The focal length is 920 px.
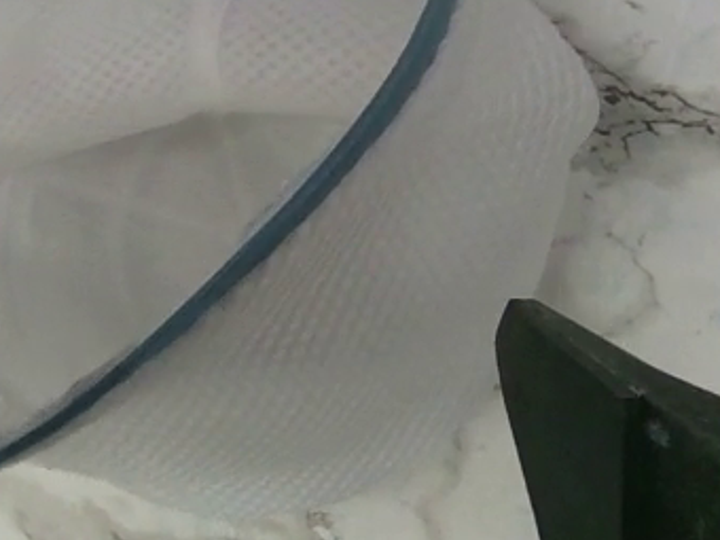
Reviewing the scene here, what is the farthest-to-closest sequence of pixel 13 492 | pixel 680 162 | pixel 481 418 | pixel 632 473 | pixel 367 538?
pixel 13 492 > pixel 367 538 > pixel 481 418 > pixel 680 162 > pixel 632 473

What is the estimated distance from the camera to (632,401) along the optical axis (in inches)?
4.06

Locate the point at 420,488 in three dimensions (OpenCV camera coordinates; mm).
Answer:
(17, 64, 280)

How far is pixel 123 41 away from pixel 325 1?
0.174 ft

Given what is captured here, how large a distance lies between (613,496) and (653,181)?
0.146 m

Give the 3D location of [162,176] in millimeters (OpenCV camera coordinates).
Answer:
(-60, -28, 273)

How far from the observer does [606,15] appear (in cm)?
23.1

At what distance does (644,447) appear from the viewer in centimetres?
9.8

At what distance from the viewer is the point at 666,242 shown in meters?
0.240

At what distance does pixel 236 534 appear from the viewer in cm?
30.8

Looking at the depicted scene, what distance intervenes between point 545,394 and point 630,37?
131 mm

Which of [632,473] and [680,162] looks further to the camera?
[680,162]

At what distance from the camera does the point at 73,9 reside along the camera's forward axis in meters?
0.225

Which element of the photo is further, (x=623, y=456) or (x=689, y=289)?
(x=689, y=289)

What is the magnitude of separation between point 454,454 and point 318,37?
0.130 m

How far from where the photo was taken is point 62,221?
0.275 metres

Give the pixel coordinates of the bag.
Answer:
(206,240)

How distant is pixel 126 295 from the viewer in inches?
11.05
